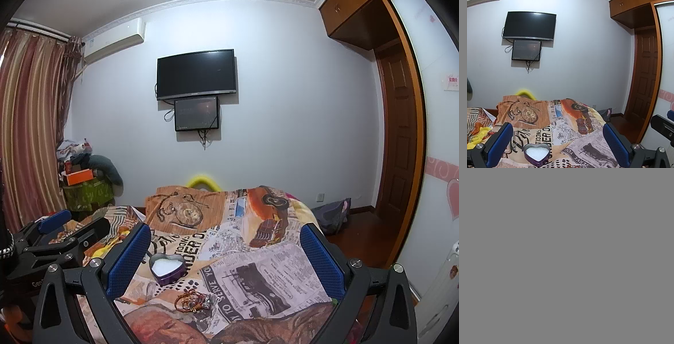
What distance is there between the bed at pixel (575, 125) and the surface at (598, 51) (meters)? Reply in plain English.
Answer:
The bed at pixel (575, 125) and the surface at (598, 51) sit about 1.48 metres from each other.
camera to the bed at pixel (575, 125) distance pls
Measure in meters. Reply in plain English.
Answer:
From the viewpoint of this photo, the bed at pixel (575, 125) is 0.62 metres away.
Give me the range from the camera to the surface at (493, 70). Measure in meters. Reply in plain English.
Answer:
Measured from the camera, the surface at (493, 70) is 1.25 metres away.
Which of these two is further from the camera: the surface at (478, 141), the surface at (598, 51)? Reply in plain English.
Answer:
Of the surface at (478, 141) and the surface at (598, 51), the one sitting further away is the surface at (598, 51).
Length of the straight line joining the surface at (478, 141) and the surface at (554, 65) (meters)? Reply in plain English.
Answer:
The segment joining the surface at (478, 141) and the surface at (554, 65) has a length of 1.38 metres.
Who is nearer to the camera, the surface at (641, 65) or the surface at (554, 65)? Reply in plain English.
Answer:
Of the surface at (641, 65) and the surface at (554, 65), nearest the camera position is the surface at (554, 65).
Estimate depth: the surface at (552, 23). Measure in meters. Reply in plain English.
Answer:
The surface at (552, 23) has a depth from the camera of 1.36 metres.
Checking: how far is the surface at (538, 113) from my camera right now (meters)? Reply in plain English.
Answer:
The surface at (538, 113) lies at roughly 0.77 metres from the camera.
